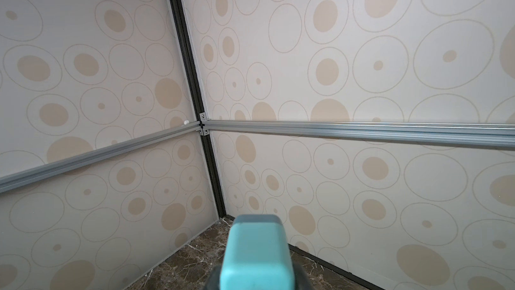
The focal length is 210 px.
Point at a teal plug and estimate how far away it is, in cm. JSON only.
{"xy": [257, 275], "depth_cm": 7.0}
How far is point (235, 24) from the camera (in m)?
0.65
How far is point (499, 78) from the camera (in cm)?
34.3
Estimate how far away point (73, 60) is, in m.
0.60
